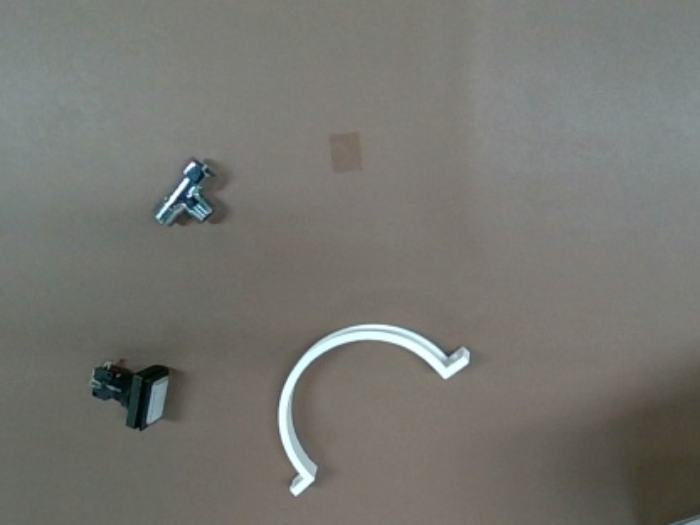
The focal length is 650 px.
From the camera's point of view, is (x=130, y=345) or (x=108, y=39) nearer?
(x=108, y=39)

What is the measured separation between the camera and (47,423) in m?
0.595

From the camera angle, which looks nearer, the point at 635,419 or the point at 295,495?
the point at 635,419

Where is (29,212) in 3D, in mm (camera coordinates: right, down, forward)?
(-267, -40, 565)

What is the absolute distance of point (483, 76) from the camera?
51.3cm

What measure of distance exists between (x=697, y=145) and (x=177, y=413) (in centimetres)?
48.9

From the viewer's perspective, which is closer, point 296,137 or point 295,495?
point 296,137

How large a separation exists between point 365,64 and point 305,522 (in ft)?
1.319

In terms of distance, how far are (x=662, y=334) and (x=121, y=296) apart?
18.10 inches

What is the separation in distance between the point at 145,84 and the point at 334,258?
0.201 metres

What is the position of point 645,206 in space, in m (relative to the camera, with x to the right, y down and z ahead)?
(0.237, -0.045, 0.515)

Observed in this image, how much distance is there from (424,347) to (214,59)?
0.927 ft

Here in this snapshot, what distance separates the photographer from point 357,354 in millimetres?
557

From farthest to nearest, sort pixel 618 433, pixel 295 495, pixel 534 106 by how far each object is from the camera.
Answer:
pixel 295 495
pixel 618 433
pixel 534 106

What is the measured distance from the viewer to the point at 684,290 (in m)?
0.523

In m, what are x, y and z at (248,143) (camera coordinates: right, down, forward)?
(-0.081, -0.094, 0.538)

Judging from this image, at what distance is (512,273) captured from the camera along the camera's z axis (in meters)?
0.534

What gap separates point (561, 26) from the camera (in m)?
0.502

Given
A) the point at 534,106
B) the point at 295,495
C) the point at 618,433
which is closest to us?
the point at 534,106

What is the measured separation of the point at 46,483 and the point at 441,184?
45.4cm

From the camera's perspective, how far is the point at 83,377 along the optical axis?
0.584 metres

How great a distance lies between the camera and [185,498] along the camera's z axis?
595 mm

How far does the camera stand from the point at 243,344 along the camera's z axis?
1.855ft
